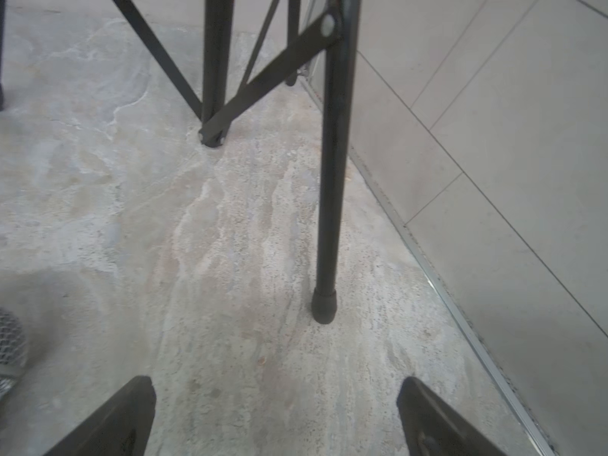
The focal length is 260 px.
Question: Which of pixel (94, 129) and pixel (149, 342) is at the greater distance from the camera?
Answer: pixel (94, 129)

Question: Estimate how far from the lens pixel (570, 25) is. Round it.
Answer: 23 cm

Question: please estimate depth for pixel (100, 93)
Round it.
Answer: 24 cm

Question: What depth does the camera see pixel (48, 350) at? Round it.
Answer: 12 cm

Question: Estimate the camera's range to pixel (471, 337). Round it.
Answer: 25 cm

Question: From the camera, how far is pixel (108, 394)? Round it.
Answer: 12 cm

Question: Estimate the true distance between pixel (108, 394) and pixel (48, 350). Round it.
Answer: 4 cm

